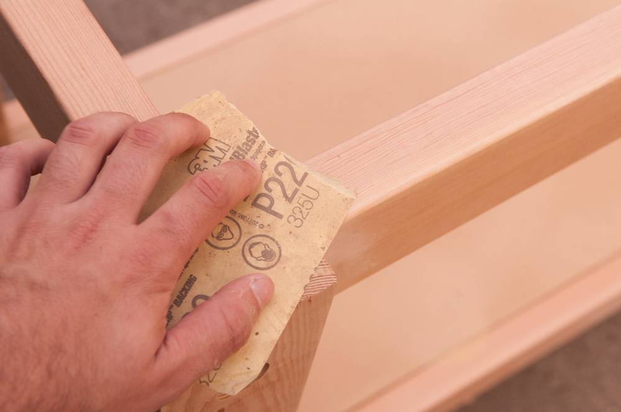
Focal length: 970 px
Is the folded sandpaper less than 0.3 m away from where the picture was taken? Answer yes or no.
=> no
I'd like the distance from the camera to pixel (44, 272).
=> 0.397 m
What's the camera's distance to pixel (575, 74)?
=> 0.462 m
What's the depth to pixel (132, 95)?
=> 0.463 m
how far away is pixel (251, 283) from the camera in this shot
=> 0.411 m
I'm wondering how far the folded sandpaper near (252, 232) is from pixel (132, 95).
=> 0.095 m
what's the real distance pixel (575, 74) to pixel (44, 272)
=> 0.258 m
